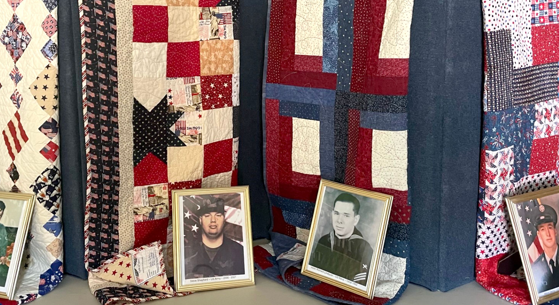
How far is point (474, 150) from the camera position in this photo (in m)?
1.42

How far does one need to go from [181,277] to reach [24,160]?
0.50 meters

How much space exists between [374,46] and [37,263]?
102 centimetres

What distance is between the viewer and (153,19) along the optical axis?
1.44 metres

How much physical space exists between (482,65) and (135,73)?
860mm

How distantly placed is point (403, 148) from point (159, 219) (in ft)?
2.18

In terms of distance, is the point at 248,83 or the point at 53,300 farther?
the point at 248,83

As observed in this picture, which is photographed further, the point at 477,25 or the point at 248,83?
the point at 248,83

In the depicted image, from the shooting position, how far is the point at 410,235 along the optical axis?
146 cm

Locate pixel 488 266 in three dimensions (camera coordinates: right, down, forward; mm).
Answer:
(533, 291, 1494)

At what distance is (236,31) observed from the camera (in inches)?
62.2

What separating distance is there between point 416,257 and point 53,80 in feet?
3.32

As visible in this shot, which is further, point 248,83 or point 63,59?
point 248,83

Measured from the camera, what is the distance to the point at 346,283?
143 centimetres

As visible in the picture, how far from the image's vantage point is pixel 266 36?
5.29 feet

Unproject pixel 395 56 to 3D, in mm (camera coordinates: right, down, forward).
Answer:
(277, -230, 1374)

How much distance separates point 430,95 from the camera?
4.50 feet

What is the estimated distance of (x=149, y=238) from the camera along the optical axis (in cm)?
153

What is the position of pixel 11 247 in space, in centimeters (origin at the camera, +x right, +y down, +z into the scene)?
(-67, 24, 142)

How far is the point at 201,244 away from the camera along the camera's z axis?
4.90ft

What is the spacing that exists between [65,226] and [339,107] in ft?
2.55
